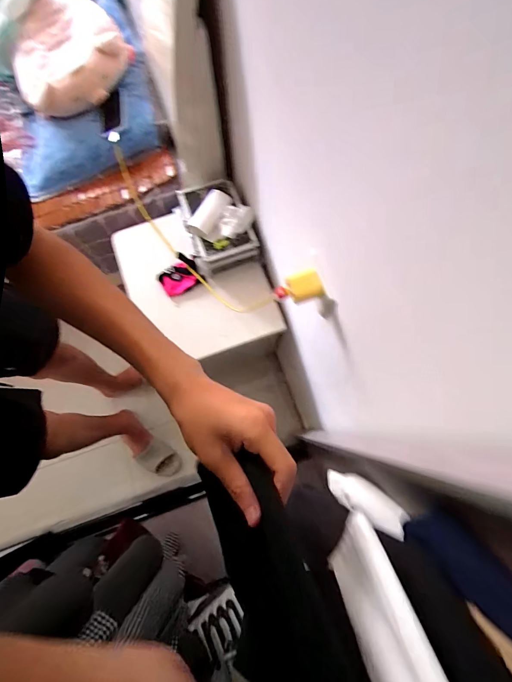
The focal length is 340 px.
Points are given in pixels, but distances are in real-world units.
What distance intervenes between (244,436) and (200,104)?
2.712ft

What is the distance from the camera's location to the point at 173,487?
1.12 meters

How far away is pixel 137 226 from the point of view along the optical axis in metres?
0.93

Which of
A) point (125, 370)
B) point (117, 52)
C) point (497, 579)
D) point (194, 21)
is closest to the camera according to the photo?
point (497, 579)

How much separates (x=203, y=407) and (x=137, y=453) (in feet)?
3.44

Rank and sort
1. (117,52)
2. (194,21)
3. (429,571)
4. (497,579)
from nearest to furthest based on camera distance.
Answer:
(497,579)
(429,571)
(194,21)
(117,52)

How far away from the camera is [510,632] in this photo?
0.24m

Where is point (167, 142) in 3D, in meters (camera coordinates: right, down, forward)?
(-0.248, -0.553, 0.922)

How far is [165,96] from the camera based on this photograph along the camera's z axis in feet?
2.80

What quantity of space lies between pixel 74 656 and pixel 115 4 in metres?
1.39

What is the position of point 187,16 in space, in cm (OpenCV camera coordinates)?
(-12.6, -59.1, 59.5)

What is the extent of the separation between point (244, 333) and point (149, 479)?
0.65 m

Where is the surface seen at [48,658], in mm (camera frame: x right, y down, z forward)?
(-171, 262, 286)

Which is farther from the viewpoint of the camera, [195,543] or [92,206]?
[195,543]

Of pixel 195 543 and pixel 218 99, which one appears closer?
pixel 218 99

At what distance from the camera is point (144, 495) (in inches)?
44.07

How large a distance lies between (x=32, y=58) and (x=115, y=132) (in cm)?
24.2

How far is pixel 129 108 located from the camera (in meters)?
0.90

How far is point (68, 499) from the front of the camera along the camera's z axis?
3.556ft

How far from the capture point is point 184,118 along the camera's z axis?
2.807ft

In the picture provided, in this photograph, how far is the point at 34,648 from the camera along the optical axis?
293 mm

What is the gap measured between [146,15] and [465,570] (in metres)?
1.29

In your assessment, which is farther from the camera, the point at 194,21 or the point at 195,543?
the point at 195,543
